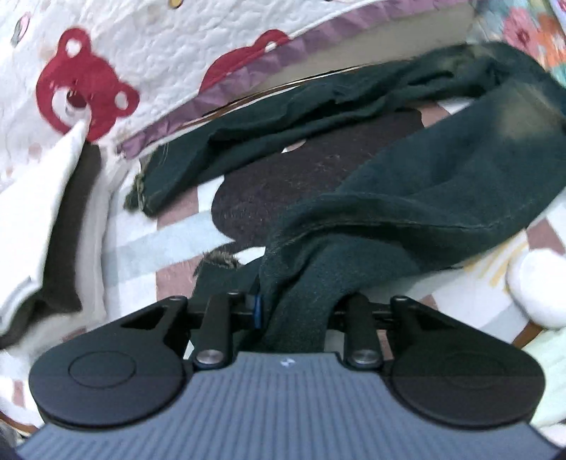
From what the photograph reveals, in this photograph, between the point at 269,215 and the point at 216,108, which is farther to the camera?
the point at 216,108

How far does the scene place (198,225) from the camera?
348 millimetres

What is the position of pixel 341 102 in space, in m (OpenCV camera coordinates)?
(0.078, -0.174, 0.352)

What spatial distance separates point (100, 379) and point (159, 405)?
18 mm

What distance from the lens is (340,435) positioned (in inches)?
1.46

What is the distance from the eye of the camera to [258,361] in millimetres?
61

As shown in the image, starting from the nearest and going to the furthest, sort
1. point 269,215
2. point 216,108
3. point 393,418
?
1. point 393,418
2. point 269,215
3. point 216,108

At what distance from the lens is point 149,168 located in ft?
1.396

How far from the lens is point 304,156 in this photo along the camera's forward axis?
0.344 meters

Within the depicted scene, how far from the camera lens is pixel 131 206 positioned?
415mm

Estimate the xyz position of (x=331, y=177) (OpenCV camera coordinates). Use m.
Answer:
(0.053, -0.053, 0.311)

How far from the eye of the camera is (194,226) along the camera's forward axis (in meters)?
0.349

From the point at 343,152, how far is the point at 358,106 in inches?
3.53

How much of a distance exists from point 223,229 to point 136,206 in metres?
0.202

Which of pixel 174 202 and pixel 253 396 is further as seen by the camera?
pixel 174 202

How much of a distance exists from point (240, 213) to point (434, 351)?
29.2 cm

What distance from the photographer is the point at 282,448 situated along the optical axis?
0.035 m
